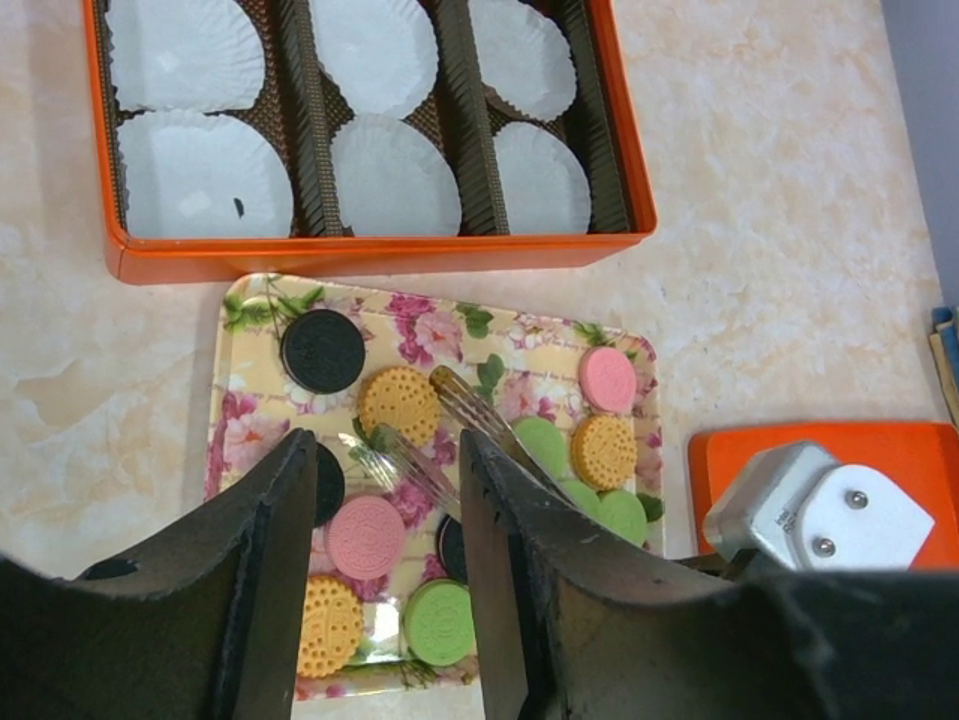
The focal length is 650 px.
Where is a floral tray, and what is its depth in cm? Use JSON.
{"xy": [514, 351], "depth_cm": 41.6}
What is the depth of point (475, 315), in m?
0.40
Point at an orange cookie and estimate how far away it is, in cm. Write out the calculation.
Location: (334, 608)
Edges: (326, 675), (338, 581)
Apparent size = sqrt((338 - 326)**2 + (675 - 581)**2) = 95 px
Actual size ~ 4.6 cm
Distance = focal length * actual size / apparent size = 650 * 4.6 / 95 = 31.5 cm
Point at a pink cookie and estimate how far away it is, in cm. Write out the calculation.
Location: (364, 528)
Edges: (337, 567), (395, 510)
Apparent size = sqrt((395 - 337)**2 + (567 - 510)**2) = 81 px
Actual size ~ 4.3 cm
Distance = focal length * actual size / apparent size = 650 * 4.3 / 81 = 34.5 cm
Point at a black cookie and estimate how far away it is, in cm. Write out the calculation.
Location: (321, 348)
Edges: (294, 322), (353, 381)
Apparent size = sqrt((353 - 294)**2 + (381 - 322)**2) = 83 px
Actual size ~ 4.6 cm
Distance = focal length * actual size / apparent size = 650 * 4.6 / 83 = 36.0 cm
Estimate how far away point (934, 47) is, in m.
0.70
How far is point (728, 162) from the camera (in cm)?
53.7
